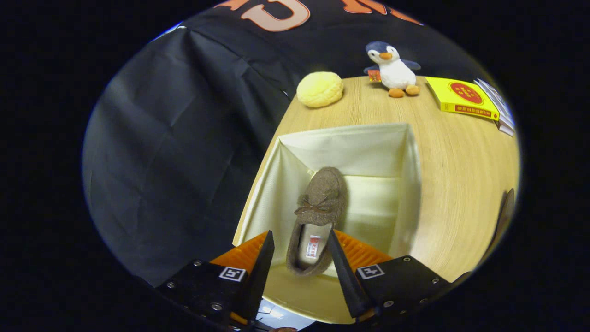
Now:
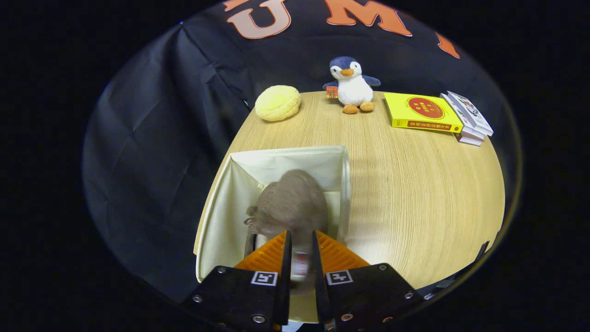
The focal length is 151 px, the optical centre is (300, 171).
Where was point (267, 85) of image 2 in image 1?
[305, 73]
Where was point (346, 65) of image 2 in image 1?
[383, 49]
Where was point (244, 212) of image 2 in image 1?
[293, 201]
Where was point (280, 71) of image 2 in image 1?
[314, 61]
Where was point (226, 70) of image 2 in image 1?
[258, 63]
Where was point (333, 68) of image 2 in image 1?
[370, 52]
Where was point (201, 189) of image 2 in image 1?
[245, 180]
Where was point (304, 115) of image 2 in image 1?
[349, 99]
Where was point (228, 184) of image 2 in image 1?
[277, 169]
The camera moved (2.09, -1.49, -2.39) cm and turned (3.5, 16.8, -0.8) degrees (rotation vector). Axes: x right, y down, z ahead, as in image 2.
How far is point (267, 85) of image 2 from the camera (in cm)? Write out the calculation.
Same point in image 1: (305, 73)
Lens distortion: too large to triangulate
Depth ≈ 70.4 cm
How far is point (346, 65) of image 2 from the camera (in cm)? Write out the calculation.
Same point in image 1: (383, 49)
Lens distortion: too large to triangulate
Depth ≈ 31.2 cm
